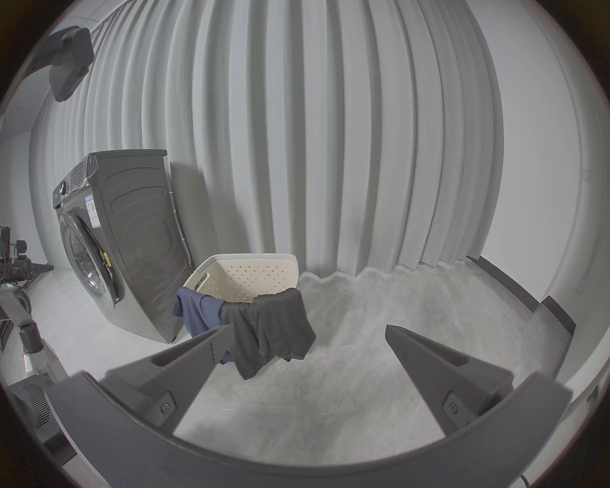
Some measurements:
measured distance the surface at (320, 296) to the surface at (263, 314) (cm) = 56.0
range the surface at (272, 220) to the surface at (337, 329) (cm) = 67.0
direct distance the surface at (241, 211)–the surface at (286, 196) (cm) = 29.0
viewer distance to the surface at (241, 211) (cm) = 90.1
the surface at (286, 196) camera distance (cm) = 80.5
the surface at (272, 220) camera range (cm) = 93.8
